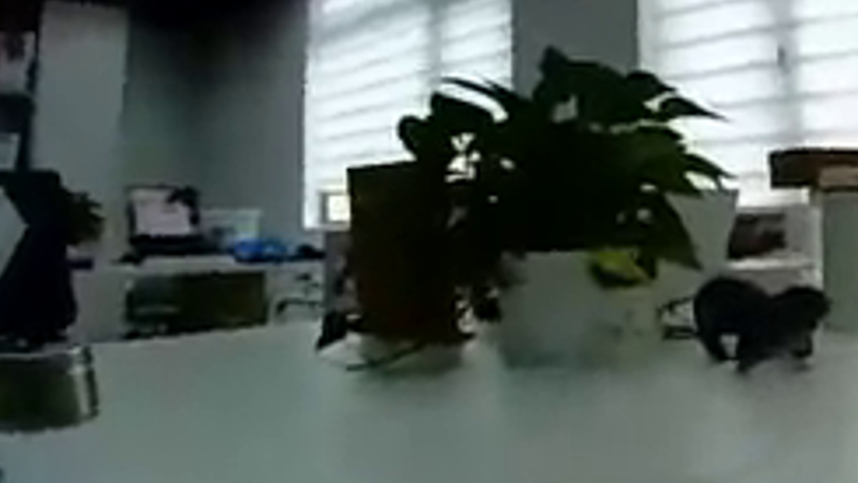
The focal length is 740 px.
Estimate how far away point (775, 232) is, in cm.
177.7
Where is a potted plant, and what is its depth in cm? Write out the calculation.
Location: (565, 176)
Endpoints: (449, 246), (695, 152)
Apparent size = sqrt((695 - 449)**2 + (246 - 152)**2) = 263 px
Physical size ~ 30.9 cm
Distance = focal length * physical size / apparent size = 740 * 30.9 / 263 = 86.9 cm
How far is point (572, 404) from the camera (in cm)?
63.9
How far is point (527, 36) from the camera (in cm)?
306.8
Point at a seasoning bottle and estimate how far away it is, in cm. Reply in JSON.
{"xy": [19, 390], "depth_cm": 19.0}
